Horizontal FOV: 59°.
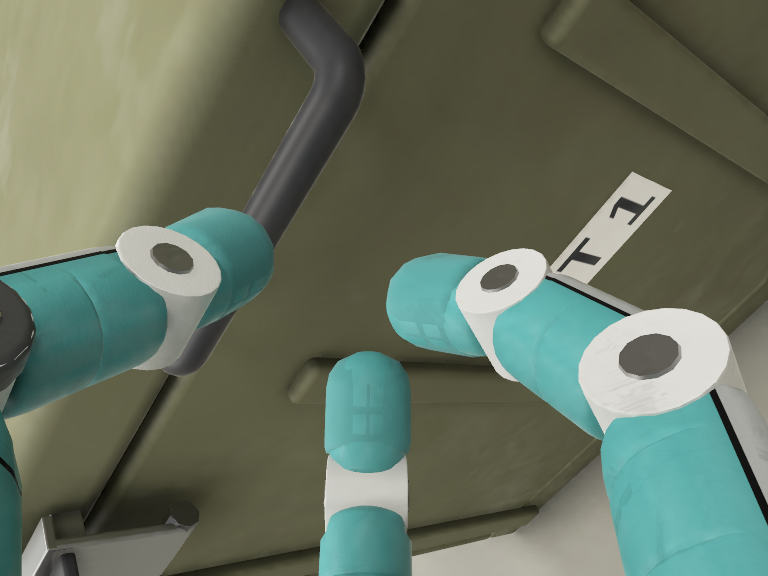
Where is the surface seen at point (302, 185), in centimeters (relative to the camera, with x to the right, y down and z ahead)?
(-2.0, -2.5, 16.3)

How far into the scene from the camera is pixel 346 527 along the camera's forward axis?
12.7 centimetres

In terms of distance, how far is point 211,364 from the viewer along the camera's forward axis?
0.257 metres

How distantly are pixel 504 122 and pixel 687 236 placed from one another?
180mm

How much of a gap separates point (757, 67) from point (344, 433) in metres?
0.253

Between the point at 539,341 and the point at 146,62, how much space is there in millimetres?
143

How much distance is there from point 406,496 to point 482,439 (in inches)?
12.43

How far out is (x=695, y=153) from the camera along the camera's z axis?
309 mm

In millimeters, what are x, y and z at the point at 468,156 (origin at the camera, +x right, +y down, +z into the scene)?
(30, -47, 241)

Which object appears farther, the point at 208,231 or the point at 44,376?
the point at 208,231

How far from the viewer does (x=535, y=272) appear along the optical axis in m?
0.107

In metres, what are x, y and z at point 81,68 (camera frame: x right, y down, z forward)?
(-0.101, -0.074, 0.226)

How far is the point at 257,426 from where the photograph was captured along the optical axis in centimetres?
30.2

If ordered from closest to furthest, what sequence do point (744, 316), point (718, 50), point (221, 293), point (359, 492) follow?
1. point (221, 293)
2. point (359, 492)
3. point (718, 50)
4. point (744, 316)

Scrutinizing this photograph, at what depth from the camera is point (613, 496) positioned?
7.3cm

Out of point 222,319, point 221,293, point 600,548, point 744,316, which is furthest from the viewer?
point 600,548

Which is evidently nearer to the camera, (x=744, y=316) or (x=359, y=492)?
(x=359, y=492)

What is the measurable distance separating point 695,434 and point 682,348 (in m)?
0.013

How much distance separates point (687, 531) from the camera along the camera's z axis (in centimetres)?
6.1

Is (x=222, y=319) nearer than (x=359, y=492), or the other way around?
(x=359, y=492)

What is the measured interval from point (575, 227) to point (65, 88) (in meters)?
0.215

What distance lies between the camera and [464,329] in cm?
11.4

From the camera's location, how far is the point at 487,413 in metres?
0.410
